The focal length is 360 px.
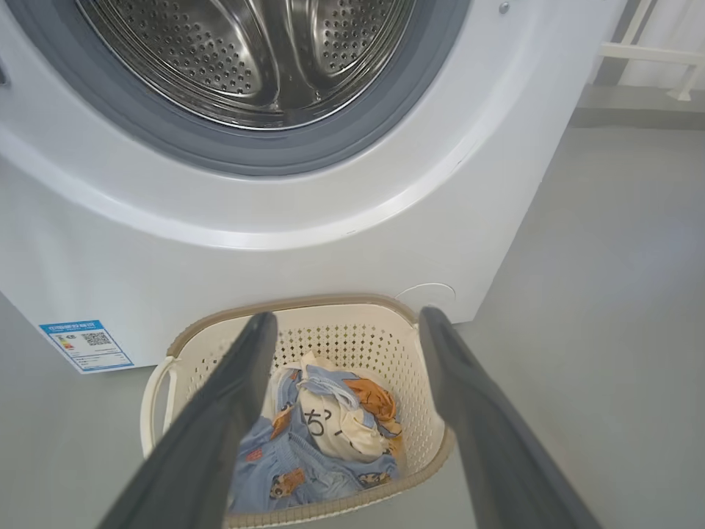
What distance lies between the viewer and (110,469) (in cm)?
41.5

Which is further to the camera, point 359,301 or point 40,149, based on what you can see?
point 359,301

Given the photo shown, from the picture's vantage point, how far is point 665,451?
1.525 ft

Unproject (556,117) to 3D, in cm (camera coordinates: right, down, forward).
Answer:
(19.3, -13.9, 33.4)

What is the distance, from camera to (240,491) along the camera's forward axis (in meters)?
0.356

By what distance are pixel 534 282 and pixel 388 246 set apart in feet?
1.291

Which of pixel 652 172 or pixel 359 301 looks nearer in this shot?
pixel 359 301

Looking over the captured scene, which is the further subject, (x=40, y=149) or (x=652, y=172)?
(x=652, y=172)

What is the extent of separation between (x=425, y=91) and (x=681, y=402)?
590 millimetres

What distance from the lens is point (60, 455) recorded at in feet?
1.382

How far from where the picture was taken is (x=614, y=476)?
44.2 centimetres

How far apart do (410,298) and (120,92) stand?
388 mm

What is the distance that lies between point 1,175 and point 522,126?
440 millimetres

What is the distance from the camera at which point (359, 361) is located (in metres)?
0.508

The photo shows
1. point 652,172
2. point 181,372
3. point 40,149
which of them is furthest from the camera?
point 652,172

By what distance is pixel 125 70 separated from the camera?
0.949 ft

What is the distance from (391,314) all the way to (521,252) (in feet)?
1.352

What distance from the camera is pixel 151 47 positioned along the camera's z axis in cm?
31.2

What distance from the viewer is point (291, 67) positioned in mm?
321

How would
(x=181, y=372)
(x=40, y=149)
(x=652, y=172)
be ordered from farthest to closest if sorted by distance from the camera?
(x=652, y=172) → (x=181, y=372) → (x=40, y=149)

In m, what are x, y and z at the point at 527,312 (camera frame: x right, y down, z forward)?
(0.298, 0.083, 0.615)

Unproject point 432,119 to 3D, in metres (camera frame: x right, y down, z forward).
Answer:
(0.074, -0.134, 0.330)

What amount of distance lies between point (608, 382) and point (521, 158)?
0.393 m
